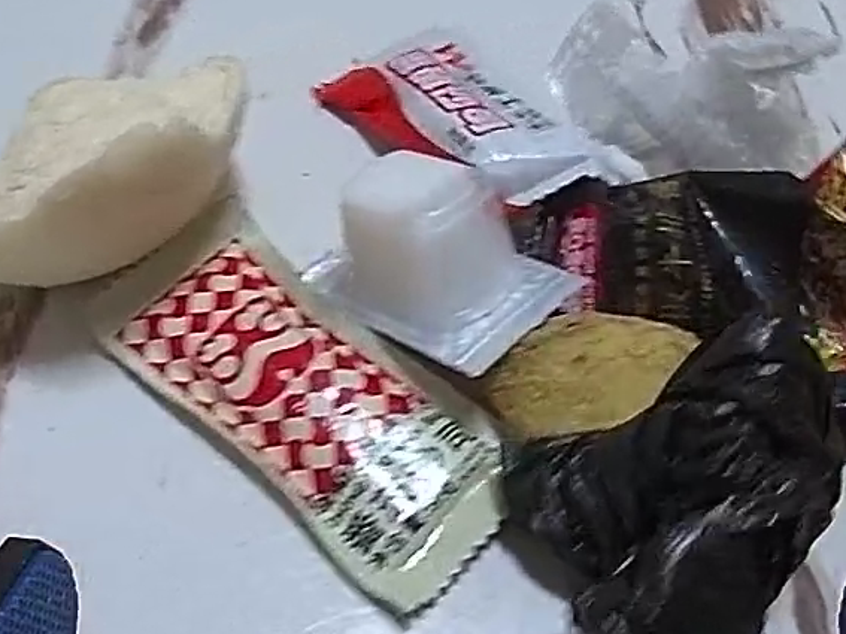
1. Treating the image as a 2D array with row 0 at the bottom, is the red-and-white checked sachet at (302, 391) in a higher-numbered row than the black-gold wrapper at (827, 266)? Return JSON.
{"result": "no"}
2. A curtain is lowered over the photo from its top edge. Which of the white plastic cup or the red-and-white checked sachet at (302, 391) gets covered first? Return JSON.
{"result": "the white plastic cup"}
3. From the camera's view, is it untrue that the red-white wrapper at (452, 96) is not to the right of the red-and-white checked sachet at (302, 391)? Return JSON.
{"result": "yes"}
